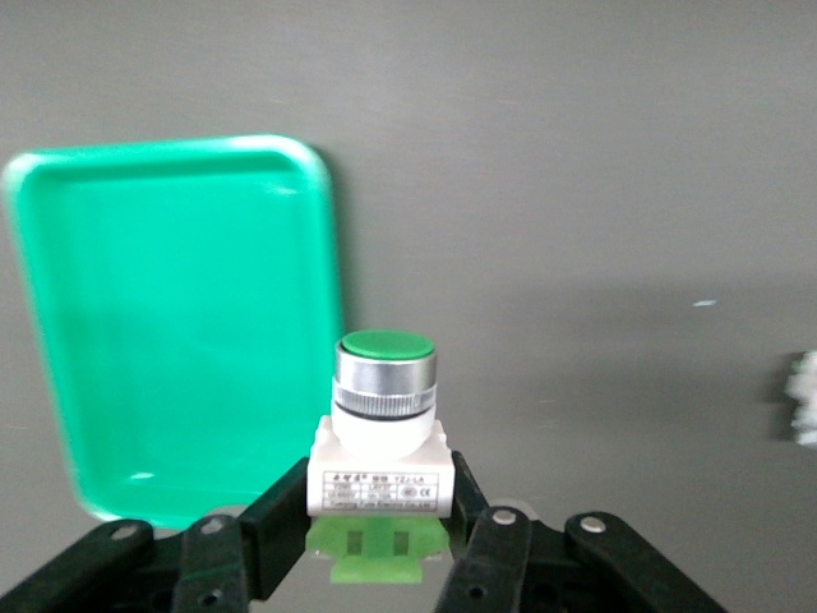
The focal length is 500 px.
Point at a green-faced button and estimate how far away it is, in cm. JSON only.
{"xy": [396, 345], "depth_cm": 13.3}
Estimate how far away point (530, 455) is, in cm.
39.7
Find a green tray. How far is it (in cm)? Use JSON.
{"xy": [180, 262], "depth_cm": 40.9}
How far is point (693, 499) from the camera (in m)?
0.382
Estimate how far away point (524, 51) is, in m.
0.328
